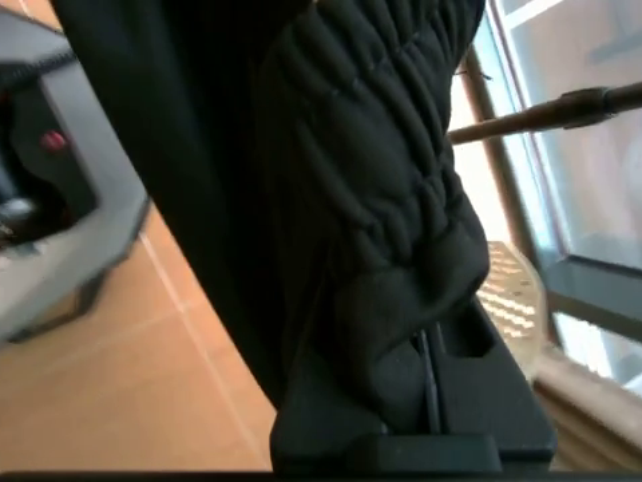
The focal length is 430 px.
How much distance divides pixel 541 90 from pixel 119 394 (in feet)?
4.579

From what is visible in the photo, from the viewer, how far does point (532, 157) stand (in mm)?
1253

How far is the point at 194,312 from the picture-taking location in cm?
107.6

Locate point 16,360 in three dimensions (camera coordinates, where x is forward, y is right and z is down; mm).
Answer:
(975, -660, 261)

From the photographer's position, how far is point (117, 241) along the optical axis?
79.1cm

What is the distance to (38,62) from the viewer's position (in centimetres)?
73.2

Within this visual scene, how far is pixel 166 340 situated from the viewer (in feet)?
3.507

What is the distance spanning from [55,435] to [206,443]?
338mm

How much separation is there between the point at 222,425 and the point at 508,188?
104.8cm

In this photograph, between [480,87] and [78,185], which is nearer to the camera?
[78,185]

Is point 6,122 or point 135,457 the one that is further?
point 135,457

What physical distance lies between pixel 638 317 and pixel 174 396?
3.592 ft

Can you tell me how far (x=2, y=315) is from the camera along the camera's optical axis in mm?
748

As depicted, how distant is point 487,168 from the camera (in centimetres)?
124.5

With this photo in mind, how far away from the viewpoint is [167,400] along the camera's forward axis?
3.576 ft

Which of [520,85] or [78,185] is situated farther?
[520,85]

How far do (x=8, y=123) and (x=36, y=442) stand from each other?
0.693m

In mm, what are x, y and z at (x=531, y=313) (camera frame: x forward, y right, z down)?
(1096, 558, 193)

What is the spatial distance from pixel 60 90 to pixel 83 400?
69.2cm

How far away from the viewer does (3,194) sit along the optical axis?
786mm

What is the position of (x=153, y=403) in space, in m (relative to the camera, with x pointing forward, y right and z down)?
(1.079, -0.409, 0.399)
